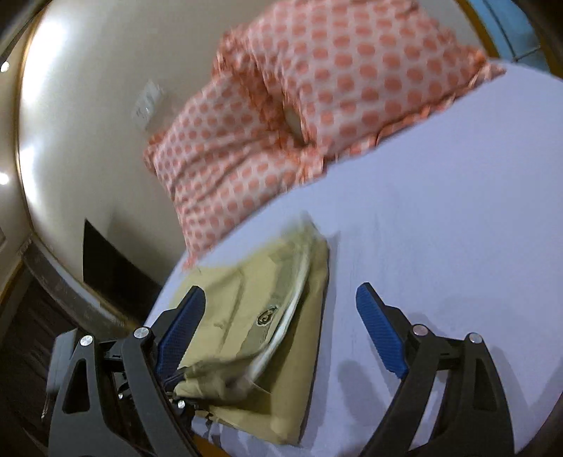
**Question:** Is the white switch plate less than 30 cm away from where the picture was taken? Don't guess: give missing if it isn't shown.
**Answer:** Nope.

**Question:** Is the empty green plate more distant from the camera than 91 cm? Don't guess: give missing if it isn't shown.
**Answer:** missing

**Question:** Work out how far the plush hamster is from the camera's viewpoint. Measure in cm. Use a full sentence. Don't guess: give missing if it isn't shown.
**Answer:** missing

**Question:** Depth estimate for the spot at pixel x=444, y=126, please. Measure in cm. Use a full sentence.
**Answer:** The spot at pixel x=444, y=126 is at a depth of 20.8 cm.

